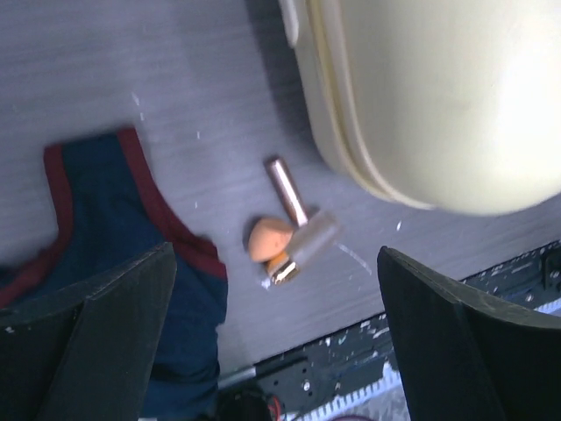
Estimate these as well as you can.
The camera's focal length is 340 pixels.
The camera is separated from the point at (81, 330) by 7.8 cm.
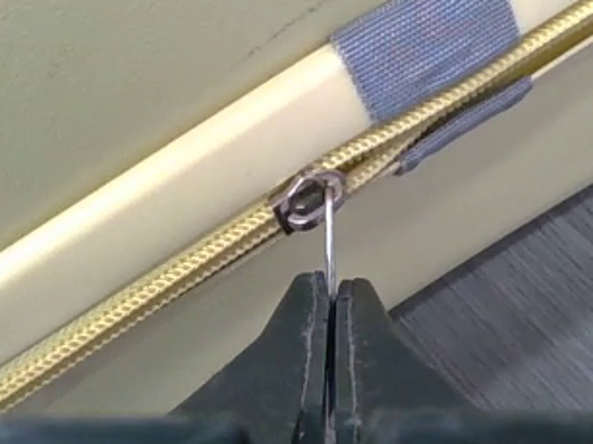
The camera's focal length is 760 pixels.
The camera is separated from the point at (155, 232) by 13.0 cm.
